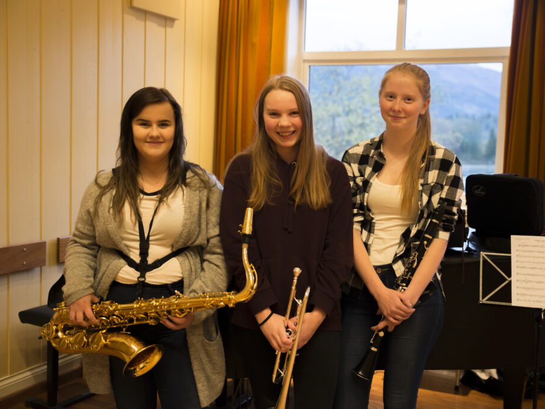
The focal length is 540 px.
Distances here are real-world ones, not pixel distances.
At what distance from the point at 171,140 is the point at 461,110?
296cm

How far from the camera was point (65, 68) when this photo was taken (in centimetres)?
313

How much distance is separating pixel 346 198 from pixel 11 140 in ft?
6.35

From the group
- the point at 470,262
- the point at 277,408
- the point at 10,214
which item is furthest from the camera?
the point at 10,214

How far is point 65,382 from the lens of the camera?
3302mm

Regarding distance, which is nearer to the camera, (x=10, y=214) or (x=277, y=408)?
(x=277, y=408)

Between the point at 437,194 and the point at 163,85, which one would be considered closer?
the point at 437,194

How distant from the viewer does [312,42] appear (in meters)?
4.56

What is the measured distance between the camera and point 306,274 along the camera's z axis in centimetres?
178

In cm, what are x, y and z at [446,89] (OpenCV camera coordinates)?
(135, -89, 417)

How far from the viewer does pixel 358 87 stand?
4.45m

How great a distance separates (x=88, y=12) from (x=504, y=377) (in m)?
3.02

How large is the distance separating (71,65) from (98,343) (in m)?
1.96

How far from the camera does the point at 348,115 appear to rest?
4510 mm

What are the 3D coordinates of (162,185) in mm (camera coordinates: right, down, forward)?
(-379, -67, 1885)

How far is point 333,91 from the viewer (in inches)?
178

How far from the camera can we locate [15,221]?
2934mm

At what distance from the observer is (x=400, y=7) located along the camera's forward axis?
420cm

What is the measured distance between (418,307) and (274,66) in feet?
9.12

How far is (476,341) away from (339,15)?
2980 mm

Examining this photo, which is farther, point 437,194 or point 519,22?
point 519,22

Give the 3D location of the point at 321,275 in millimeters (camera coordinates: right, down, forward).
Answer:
(163, 235, 1782)

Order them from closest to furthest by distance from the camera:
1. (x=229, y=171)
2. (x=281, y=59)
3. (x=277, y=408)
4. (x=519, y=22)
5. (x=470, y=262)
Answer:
(x=277, y=408) → (x=229, y=171) → (x=470, y=262) → (x=519, y=22) → (x=281, y=59)
